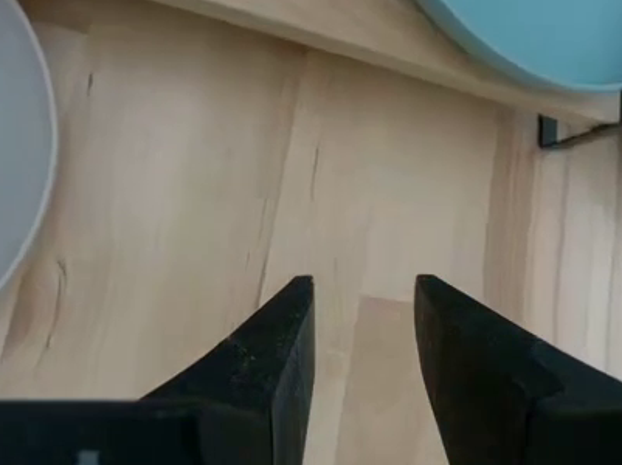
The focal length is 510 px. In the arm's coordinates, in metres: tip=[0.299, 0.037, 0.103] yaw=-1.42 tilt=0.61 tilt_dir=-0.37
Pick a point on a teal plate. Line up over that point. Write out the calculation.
Teal plate: at (568, 2)
Going straight down, the gripper lands at: (259, 291)
Offset right in the image ≈ 0.134 m
Offset up in the image ≈ 0.133 m
Image right, in the arm's axes = (cos(yaw), sin(yaw)) = (cos(-1.42), sin(-1.42)) = (0.150, -0.989)
Image up, in the arm's axes = (-sin(yaw), cos(yaw)) = (0.989, 0.150)
Move = offset right * image right + offset up * image up = 0.134 * (0.150, -0.989) + 0.133 * (0.989, 0.150) = (0.152, -0.113) m
Goal = tip + move = (0.299, 0.037) + (0.152, -0.113) = (0.451, -0.076) m
Distance to move = sqrt(0.152^2 + (-0.113)^2) = 0.189 m
Lined up to begin with (within 0.02 m)? 0.189 >= 0.02, so no
